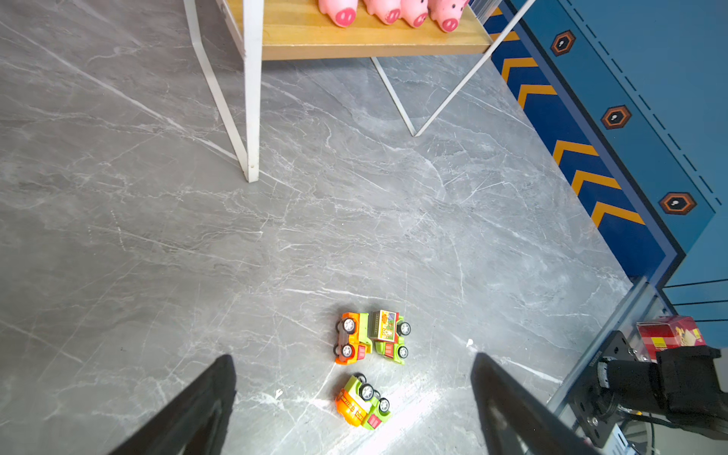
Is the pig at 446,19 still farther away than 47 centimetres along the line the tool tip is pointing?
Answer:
No
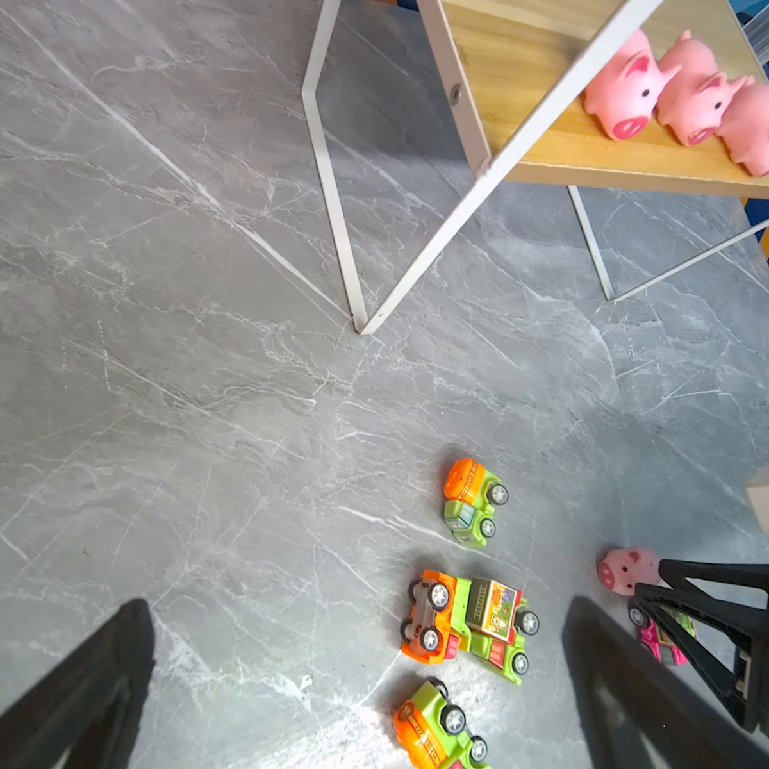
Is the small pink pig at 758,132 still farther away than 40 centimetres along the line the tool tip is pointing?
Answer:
No
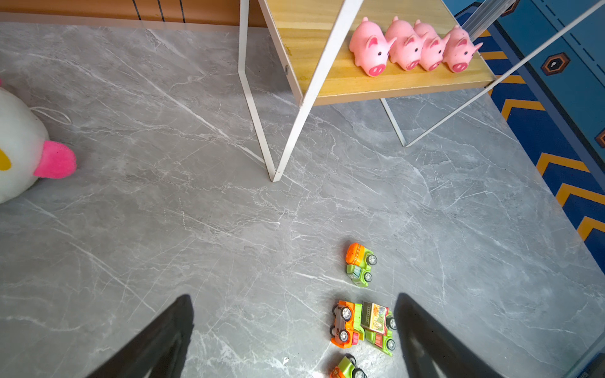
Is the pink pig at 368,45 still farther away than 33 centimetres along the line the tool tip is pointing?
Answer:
No
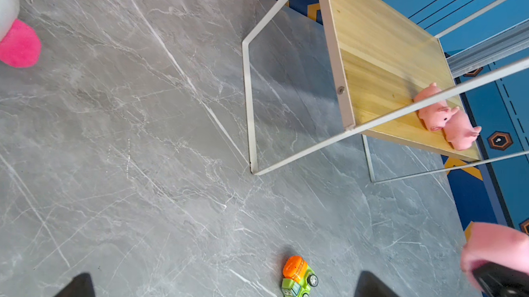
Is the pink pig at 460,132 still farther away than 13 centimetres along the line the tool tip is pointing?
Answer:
Yes
